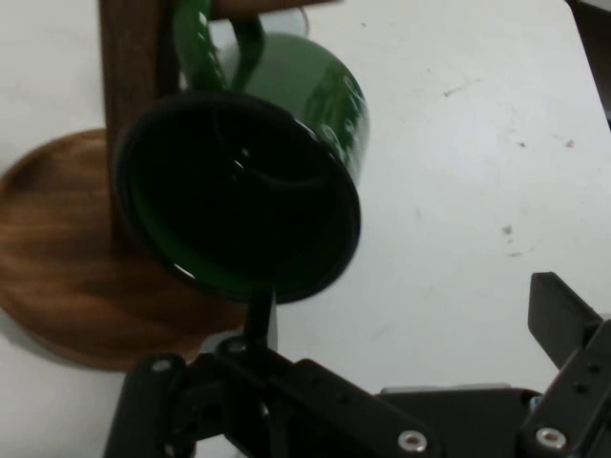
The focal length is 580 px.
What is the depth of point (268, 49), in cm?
22.1
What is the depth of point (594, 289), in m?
0.356
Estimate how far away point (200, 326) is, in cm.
27.3
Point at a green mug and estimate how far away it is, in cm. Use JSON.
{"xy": [236, 172], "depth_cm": 28.5}
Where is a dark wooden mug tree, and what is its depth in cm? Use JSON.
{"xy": [92, 298], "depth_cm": 27.1}
